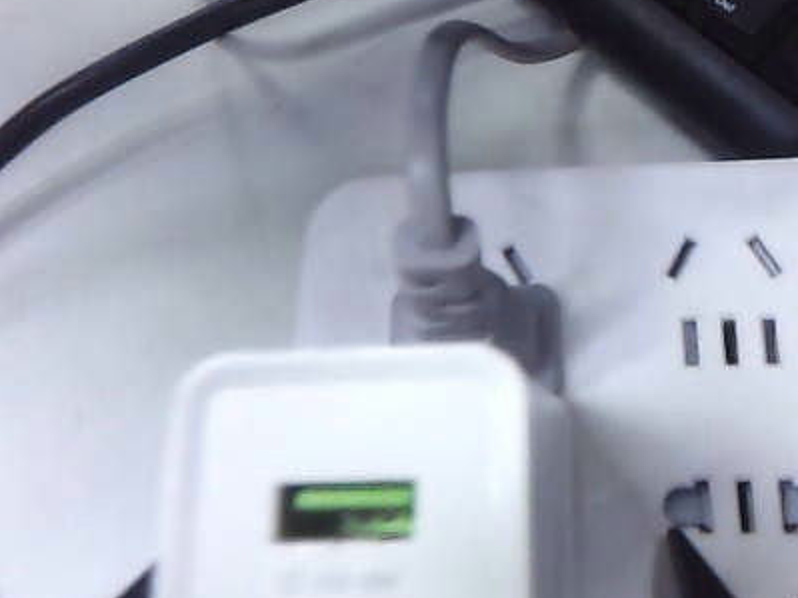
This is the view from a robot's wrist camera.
Query: If the camera photo were rotated 180 degrees, which side of the socket at (731, 255) would the charger at (361, 515) appear on: right or left?
Result: right
Query: If the arms must not cross, with one working from the image's left and the other from its right, which object goes to the left arm, the grey plug at (461, 287) or the socket at (731, 255)?
Result: the grey plug
Query: If the image is read out row by row starting from the top, is the socket at (731, 255) reached before the charger at (361, 515)?
Result: yes
Query: Taking image rows numbered from the top, is the row of the grey plug at (461, 287) minus the row of the charger at (361, 515) negative or positive?
Result: negative
